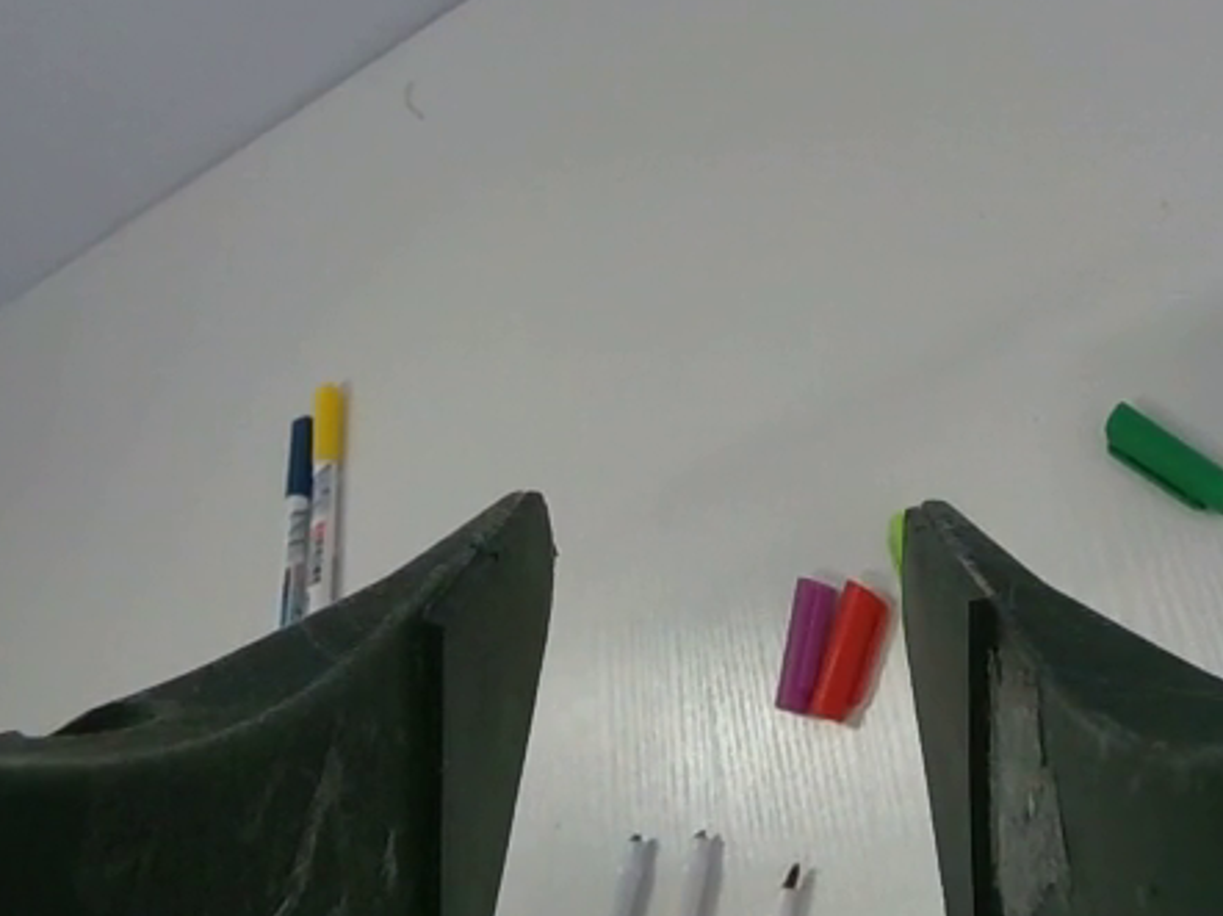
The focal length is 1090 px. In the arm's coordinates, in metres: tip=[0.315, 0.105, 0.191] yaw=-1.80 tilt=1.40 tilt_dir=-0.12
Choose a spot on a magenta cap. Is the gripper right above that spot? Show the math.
Magenta cap: at (812, 607)
Where the gripper would land: (1118, 732)
Error right in the picture ≈ -0.085 m
Error up in the picture ≈ 0.044 m
Picture right, in the arm's axes = (cos(yaw), sin(yaw)) = (cos(-1.80), sin(-1.80)) = (-0.227, -0.974)
Picture up, in the arm's axes = (-sin(yaw), cos(yaw)) = (0.974, -0.227)
Move = error right × picture right + error up × picture up = -0.085 × (-0.227, -0.974) + 0.044 × (0.974, -0.227) = (0.062, 0.073) m
Goal = tip + move = (0.315, 0.105) + (0.062, 0.073) = (0.377, 0.178) m
Length of the move = √(0.062² + 0.073²) = 0.096 m
Lined up (within 0.02 m)? 0.096 ≥ 0.02, so no
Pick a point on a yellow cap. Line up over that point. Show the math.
Yellow cap: at (333, 410)
Where the gripper would land: (1118, 732)
Error right in the picture ≈ -0.340 m
Error up in the picture ≈ 0.178 m
Picture right, in the arm's axes = (cos(yaw), sin(yaw)) = (cos(-1.80), sin(-1.80)) = (-0.227, -0.974)
Picture up, in the arm's axes = (-sin(yaw), cos(yaw)) = (0.974, -0.227)
Move = error right × picture right + error up × picture up = -0.340 × (-0.227, -0.974) + 0.178 × (0.974, -0.227) = (0.251, 0.291) m
Goal = tip + move = (0.315, 0.105) + (0.251, 0.291) = (0.566, 0.396) m
Length of the move = √(0.251² + 0.291²) = 0.384 m
Lined up to begin with (within 0.02 m)? 0.384 ≥ 0.02, so no
